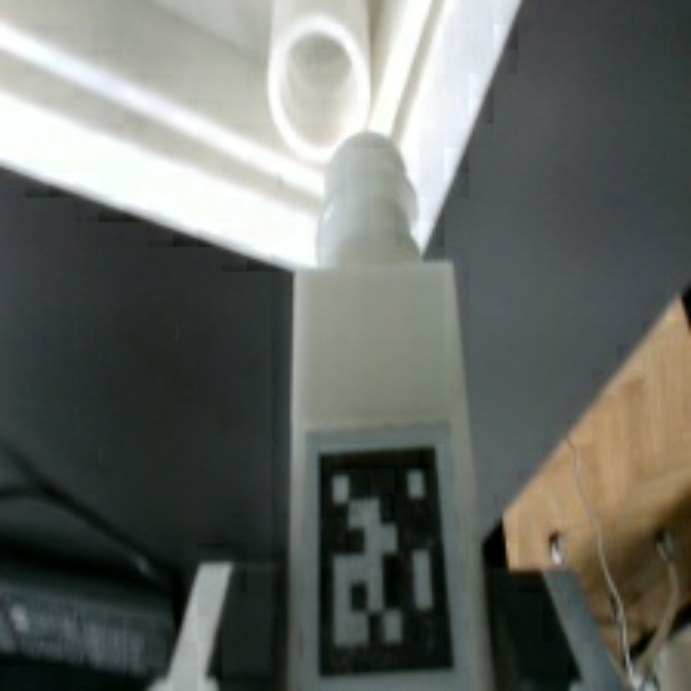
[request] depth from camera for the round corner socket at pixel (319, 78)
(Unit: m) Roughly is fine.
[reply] 0.17 m from the camera.
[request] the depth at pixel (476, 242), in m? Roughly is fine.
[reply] I'd estimate 0.23 m.
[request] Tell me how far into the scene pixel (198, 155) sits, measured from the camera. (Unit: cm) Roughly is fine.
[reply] About 18 cm.
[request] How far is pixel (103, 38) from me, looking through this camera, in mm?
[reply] Its depth is about 168 mm.
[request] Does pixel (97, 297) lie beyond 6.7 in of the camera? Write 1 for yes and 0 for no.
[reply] 1
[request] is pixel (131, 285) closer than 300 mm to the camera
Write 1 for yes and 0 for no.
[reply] 1
